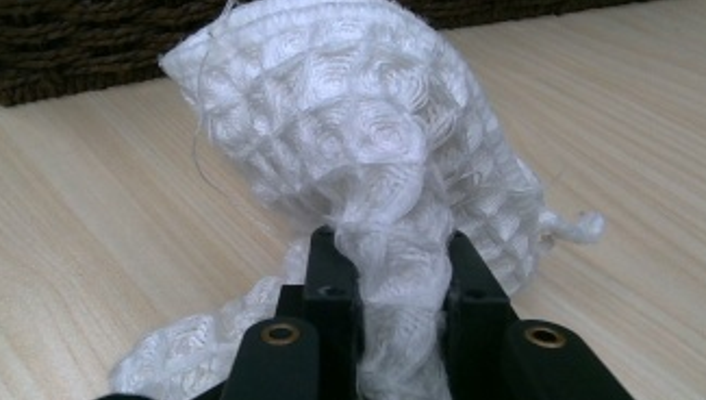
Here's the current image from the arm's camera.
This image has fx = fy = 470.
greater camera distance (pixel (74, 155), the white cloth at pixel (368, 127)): pixel (74, 155)
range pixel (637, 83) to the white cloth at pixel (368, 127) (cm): 20.5
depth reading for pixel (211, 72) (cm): 9.4
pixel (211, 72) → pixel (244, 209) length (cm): 8.8
